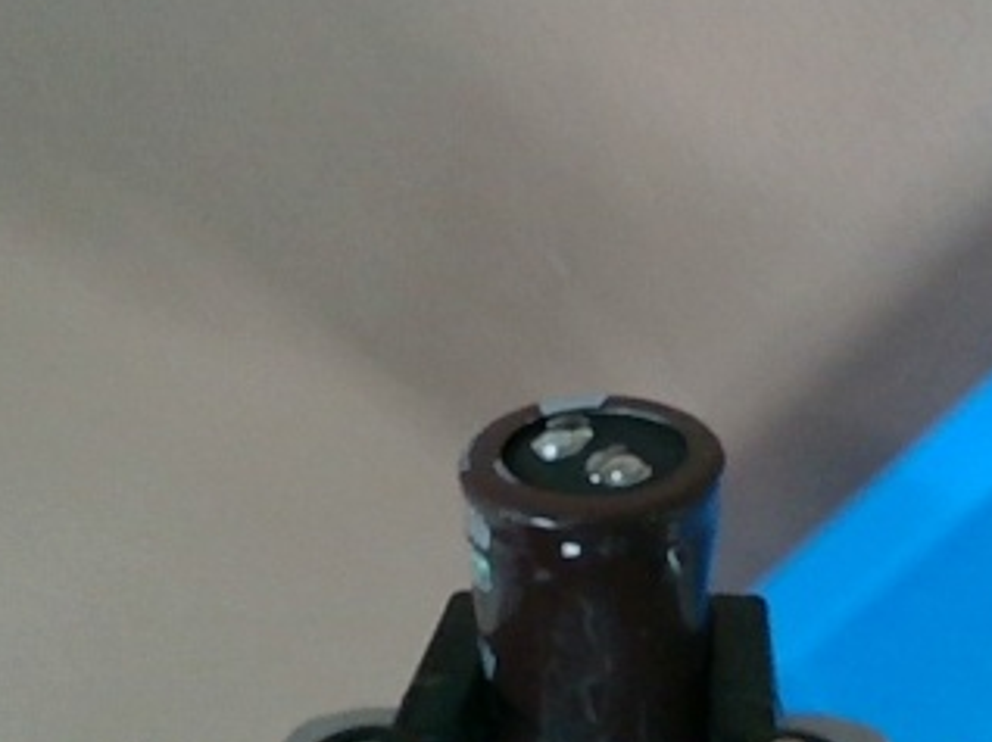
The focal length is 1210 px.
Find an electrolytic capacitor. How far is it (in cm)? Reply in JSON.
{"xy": [591, 659], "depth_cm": 13.1}
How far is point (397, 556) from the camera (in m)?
0.251
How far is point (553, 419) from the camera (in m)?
0.146
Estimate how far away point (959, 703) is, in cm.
23.6
